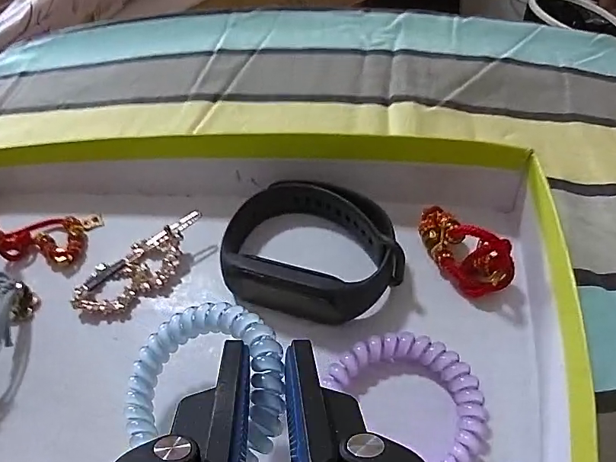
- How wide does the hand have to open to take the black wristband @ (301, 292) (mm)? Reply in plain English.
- The width across the black wristband @ (301, 292) works out to 67 mm.
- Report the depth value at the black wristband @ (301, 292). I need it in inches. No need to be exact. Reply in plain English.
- The camera sees the black wristband @ (301, 292) at a depth of 6 in.
